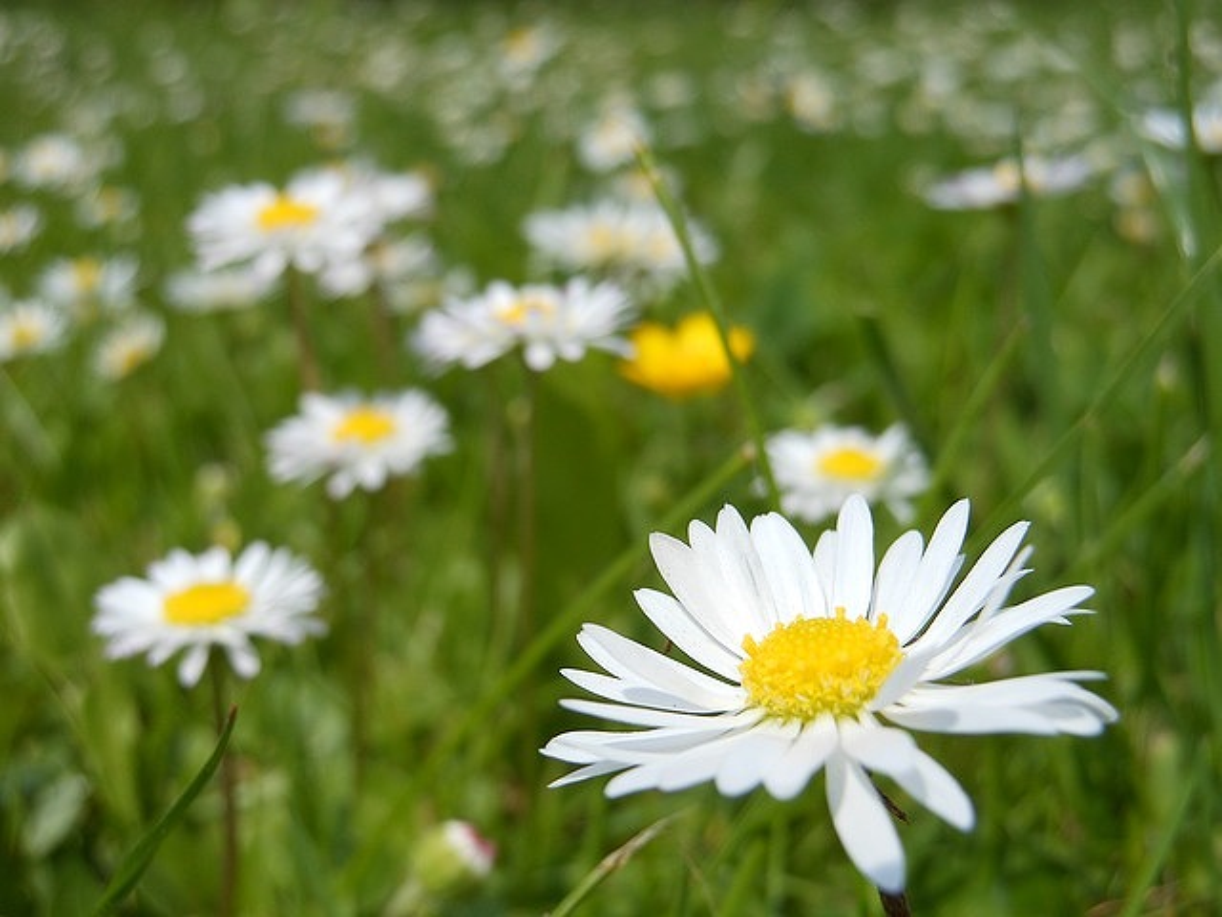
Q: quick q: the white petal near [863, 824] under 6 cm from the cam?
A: no
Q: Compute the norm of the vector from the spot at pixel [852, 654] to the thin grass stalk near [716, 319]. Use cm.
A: 3.8 cm
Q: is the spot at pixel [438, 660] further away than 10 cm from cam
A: yes
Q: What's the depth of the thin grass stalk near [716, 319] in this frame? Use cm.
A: 13.7 cm
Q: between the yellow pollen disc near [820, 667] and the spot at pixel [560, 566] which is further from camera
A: the spot at pixel [560, 566]
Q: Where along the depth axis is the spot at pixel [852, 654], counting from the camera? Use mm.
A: 104 mm
